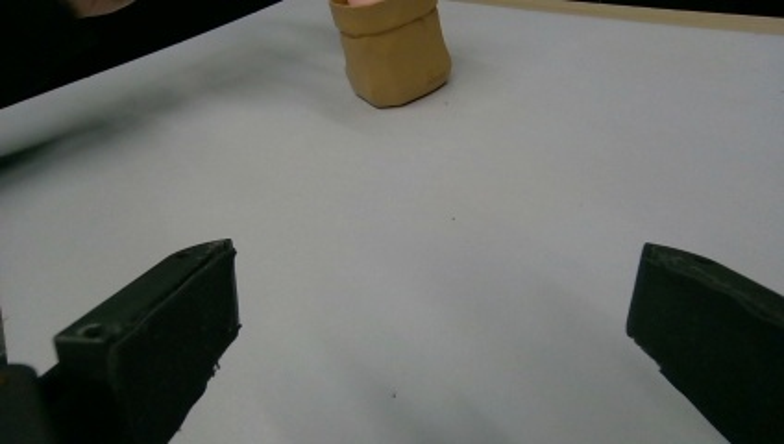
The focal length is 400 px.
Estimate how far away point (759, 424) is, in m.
0.062
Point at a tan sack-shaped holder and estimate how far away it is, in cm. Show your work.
Pixel: (398, 61)
Endpoints: (346, 57), (440, 34)
Apparent size = √((440 − 346)² + (57 − 34)²) = 97 px
Physical size ≈ 7.2 cm
Distance from the camera = focal length × physical size ÷ apparent size = 400 × 7.2 ÷ 97 = 29.7 cm
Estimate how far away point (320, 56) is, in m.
0.426
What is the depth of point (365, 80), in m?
0.306
